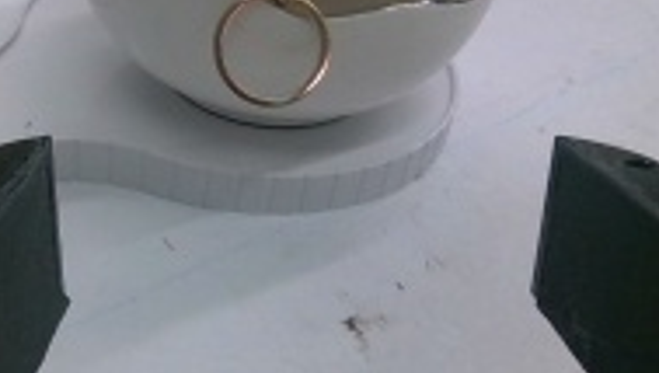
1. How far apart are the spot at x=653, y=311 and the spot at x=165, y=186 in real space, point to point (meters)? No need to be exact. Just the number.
0.17
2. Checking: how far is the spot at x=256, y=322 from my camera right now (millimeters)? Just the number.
204
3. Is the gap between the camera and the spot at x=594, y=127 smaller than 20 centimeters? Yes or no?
No
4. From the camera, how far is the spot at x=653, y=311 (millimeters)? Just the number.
91
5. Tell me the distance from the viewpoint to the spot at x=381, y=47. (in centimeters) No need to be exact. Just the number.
21
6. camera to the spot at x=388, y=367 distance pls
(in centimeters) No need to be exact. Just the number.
20
